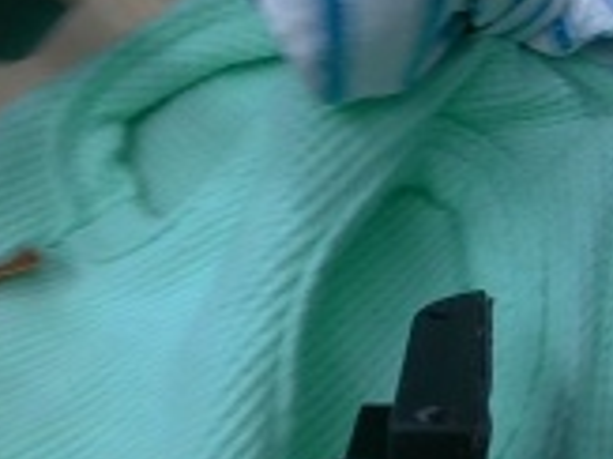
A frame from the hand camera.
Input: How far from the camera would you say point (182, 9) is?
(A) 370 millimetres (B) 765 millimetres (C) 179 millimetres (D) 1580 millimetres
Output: C
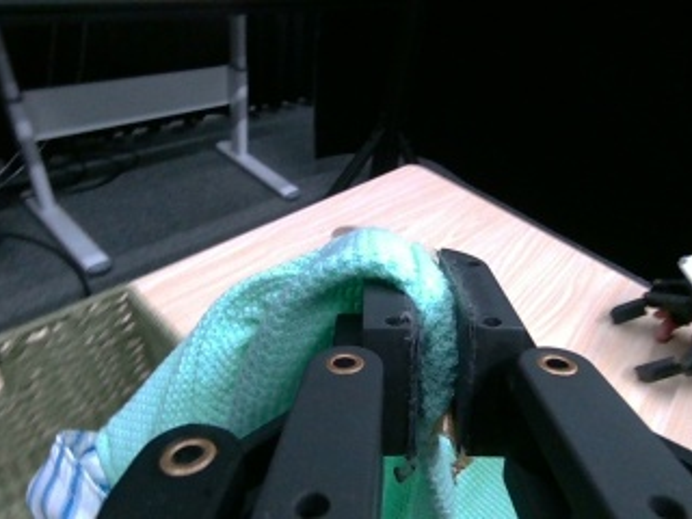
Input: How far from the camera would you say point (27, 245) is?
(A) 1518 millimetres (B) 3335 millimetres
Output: A
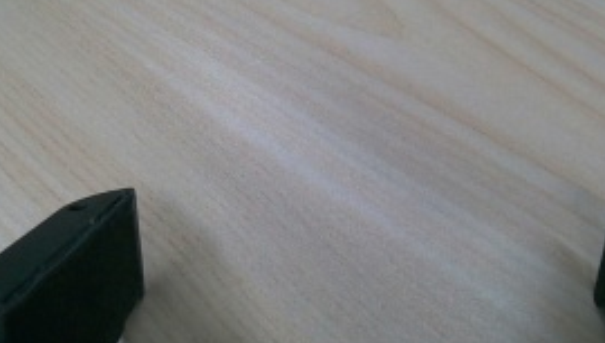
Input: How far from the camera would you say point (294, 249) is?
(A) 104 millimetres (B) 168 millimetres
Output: A
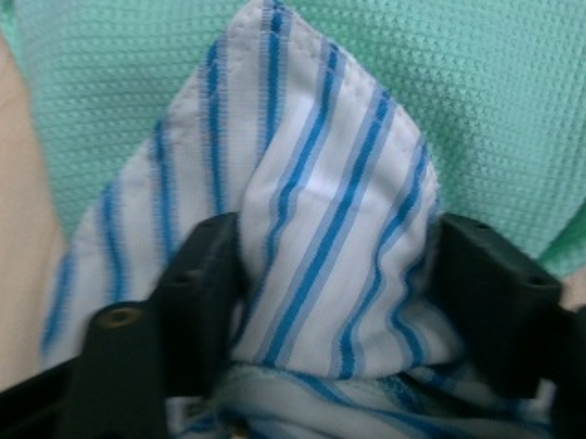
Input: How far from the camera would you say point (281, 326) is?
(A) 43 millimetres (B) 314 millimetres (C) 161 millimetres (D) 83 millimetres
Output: D
